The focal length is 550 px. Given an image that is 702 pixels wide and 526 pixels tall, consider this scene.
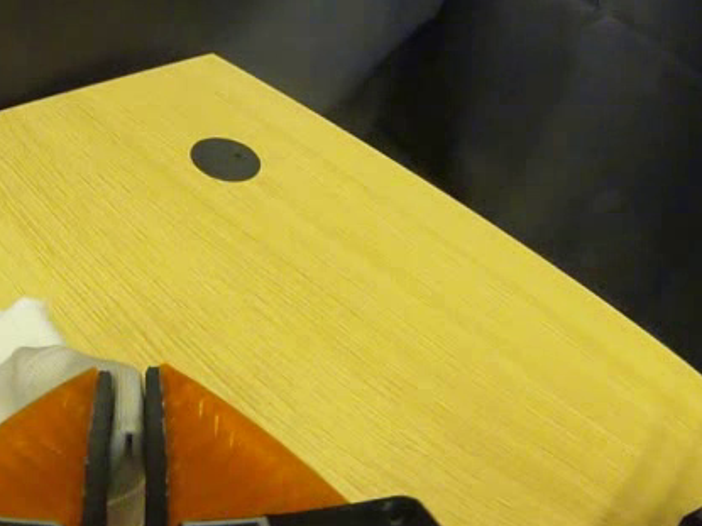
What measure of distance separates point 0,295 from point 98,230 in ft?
0.24

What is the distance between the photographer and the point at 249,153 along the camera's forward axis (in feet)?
1.24

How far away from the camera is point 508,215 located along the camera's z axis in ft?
2.64

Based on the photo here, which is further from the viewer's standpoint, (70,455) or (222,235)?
(222,235)

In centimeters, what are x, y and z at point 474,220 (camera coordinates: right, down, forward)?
(10.0, -3.3, 42.9)

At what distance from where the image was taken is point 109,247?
0.891 ft

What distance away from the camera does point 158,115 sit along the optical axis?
0.37 m

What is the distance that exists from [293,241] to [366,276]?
52 mm

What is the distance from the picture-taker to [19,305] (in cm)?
21.4

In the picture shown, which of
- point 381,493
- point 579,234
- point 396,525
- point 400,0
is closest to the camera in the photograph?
point 396,525

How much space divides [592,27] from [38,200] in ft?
2.22

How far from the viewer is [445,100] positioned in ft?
2.38

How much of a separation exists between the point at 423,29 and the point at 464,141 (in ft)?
0.59

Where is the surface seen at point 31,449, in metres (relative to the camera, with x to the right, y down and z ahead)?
(-0.063, 0.050, 0.097)

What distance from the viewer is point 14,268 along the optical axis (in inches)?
9.25

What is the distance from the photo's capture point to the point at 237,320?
27.3 cm

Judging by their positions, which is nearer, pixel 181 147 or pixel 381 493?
pixel 381 493

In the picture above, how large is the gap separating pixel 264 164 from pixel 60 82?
0.17 metres

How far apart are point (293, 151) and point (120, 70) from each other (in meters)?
0.16

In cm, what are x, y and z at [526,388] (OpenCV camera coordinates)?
(11.6, 9.1, 32.5)

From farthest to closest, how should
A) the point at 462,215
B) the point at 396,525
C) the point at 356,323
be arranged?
the point at 462,215, the point at 356,323, the point at 396,525

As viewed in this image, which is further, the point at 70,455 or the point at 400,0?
the point at 400,0

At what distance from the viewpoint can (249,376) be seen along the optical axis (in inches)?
9.97
